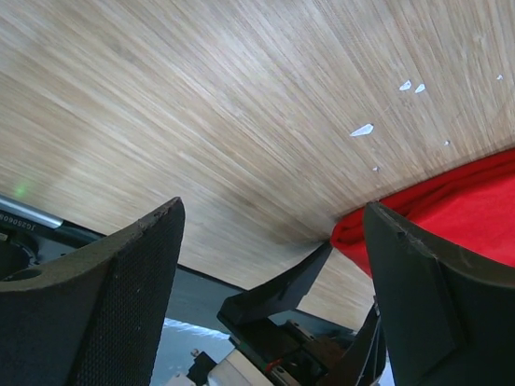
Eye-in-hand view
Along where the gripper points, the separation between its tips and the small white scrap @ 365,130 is 9.5 centimeters.
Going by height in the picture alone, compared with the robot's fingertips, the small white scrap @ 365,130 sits higher.
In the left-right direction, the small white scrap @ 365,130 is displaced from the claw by 5.9 centimeters to the right.
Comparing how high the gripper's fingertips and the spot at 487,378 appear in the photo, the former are higher.
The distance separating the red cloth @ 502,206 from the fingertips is 23.8 centimeters.
